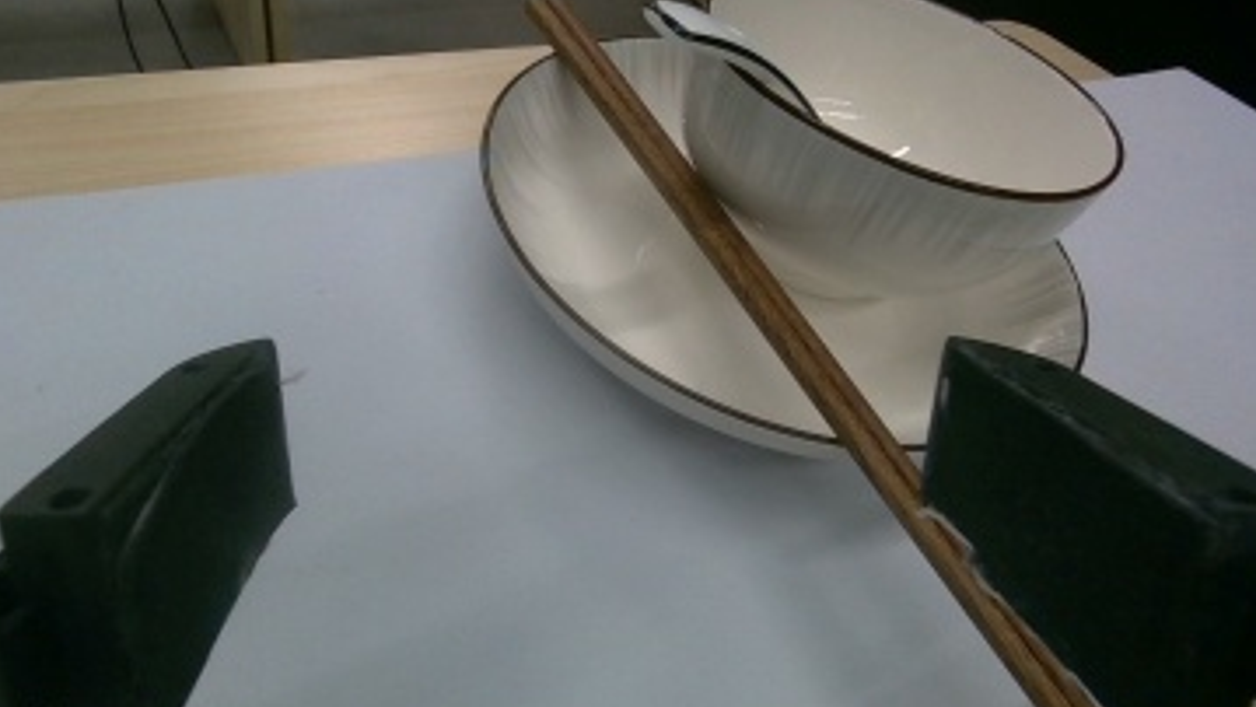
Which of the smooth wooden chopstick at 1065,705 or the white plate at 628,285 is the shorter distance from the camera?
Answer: That's the smooth wooden chopstick.
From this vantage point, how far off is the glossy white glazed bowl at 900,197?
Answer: That's 17.0 cm.
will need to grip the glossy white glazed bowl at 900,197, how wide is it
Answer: Around 9.5 cm, I'd say.
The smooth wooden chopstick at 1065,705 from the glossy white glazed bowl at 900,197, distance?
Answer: My estimate is 10.3 cm.
